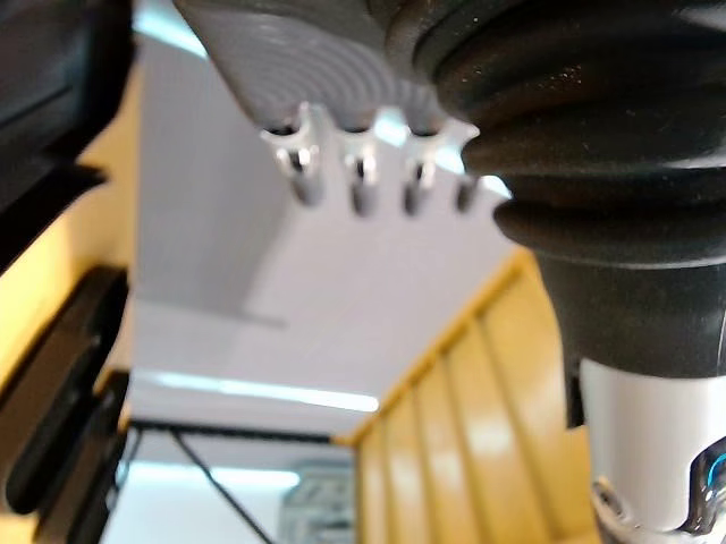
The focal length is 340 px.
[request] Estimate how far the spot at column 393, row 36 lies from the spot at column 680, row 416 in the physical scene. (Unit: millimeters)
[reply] Roughly 94 millimeters in a straight line.
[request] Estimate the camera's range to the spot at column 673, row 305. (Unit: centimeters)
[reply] It's 5.6 centimeters away.
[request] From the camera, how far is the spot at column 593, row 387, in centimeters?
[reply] About 7.6 centimeters.
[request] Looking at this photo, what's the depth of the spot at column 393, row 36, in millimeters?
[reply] 73 millimeters.
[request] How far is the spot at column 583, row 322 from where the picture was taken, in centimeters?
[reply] Roughly 6.9 centimeters.
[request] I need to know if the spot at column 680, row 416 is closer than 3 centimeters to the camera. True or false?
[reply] False
